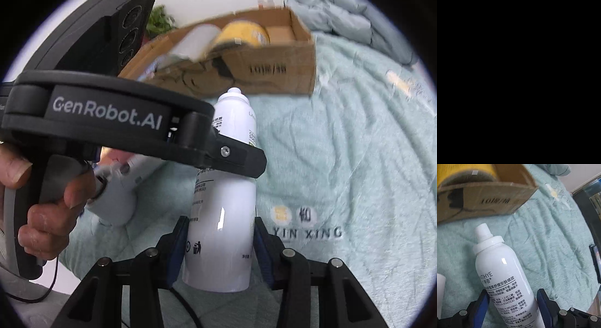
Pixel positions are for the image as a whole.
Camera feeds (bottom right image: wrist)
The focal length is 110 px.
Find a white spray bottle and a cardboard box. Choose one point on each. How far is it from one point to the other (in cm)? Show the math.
White spray bottle: at (506, 292), depth ≈ 9.6 cm
Cardboard box: at (463, 201), depth ≈ 9.5 cm
Offset across the image ≈ 10.3 cm
Depth offset = 9.6 - 9.5 = 0.1 cm
Straight-line distance = sqrt(offset across the image^2 + depth offset^2) = sqrt(10.3^2 + 0.1^2) = 10.3 cm
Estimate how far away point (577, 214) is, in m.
0.360
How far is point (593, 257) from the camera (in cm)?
34.9
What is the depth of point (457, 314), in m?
0.070
